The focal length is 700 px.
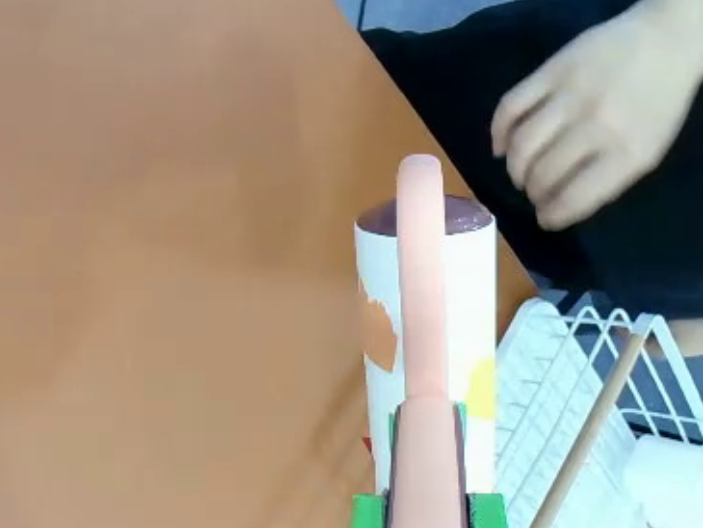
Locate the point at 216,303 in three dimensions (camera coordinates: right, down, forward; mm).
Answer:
(-86, 24, 437)

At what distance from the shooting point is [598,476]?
2.410 feet

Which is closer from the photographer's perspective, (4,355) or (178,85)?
(4,355)

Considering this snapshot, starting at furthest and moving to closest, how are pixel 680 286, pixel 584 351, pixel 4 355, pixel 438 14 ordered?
pixel 438 14, pixel 584 351, pixel 680 286, pixel 4 355

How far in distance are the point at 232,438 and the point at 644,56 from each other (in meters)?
0.35

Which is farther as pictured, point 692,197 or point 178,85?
point 692,197

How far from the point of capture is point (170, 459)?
1.379 ft

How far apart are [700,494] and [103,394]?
0.60 metres

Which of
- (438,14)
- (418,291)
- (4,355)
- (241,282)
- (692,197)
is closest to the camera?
(418,291)

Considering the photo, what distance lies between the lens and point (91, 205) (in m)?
0.38

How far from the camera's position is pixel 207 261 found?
0.43 meters

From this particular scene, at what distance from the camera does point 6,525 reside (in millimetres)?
354

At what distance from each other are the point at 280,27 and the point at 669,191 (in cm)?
31.4

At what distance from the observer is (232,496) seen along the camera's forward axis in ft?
1.47

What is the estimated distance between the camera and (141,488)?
409 millimetres

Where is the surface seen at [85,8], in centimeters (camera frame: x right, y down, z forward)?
(-15.6, -15.1, 37.2)

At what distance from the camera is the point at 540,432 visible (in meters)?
0.65

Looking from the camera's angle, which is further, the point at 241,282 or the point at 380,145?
the point at 380,145

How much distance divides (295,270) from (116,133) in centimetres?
15.3

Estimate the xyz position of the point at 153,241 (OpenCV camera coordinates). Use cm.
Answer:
(-11.9, -1.5, 41.0)

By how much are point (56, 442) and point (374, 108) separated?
1.032 ft

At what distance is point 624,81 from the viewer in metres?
0.39

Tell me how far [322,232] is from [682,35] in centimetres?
26.9
